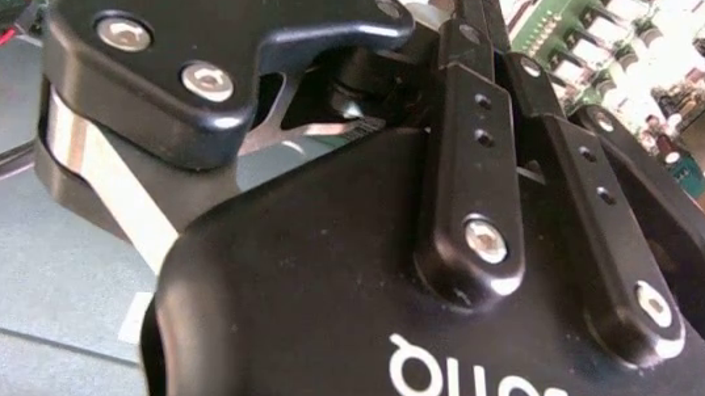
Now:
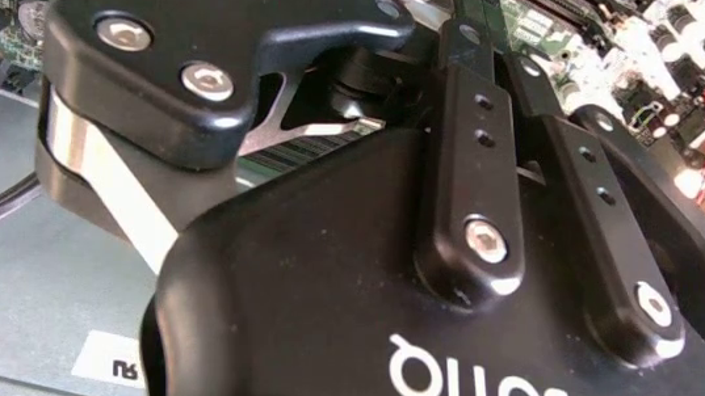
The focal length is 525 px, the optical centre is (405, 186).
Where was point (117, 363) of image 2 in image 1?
hidden
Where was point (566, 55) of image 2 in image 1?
out of view
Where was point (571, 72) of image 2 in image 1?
[655, 16]
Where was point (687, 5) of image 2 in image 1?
out of view
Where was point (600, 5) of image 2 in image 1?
out of view
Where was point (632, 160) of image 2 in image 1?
on the gripper
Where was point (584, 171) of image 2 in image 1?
on the gripper
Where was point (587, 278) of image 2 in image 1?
on the gripper
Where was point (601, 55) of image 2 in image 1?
out of view
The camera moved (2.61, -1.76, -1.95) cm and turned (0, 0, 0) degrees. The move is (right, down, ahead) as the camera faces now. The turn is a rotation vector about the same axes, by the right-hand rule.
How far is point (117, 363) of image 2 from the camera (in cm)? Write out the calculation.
Match in image 1: hidden, so can't triangulate
Depth by eye ≈ 17.6 cm
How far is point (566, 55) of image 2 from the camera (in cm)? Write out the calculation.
Match in image 1: out of view, so can't triangulate
Depth by eye ≈ 21.3 cm
